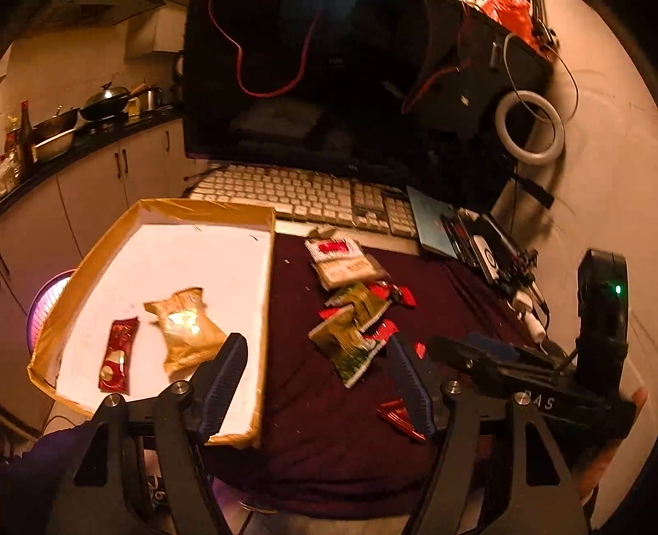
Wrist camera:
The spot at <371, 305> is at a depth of 10.7 inches.
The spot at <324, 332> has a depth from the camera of 9.5 inches.
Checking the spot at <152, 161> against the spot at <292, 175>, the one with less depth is the spot at <292, 175>.
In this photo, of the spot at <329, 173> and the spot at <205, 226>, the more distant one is the spot at <329, 173>.
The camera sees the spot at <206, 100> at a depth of 14.7 inches.
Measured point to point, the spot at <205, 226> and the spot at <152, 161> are 47.4 inches apart.
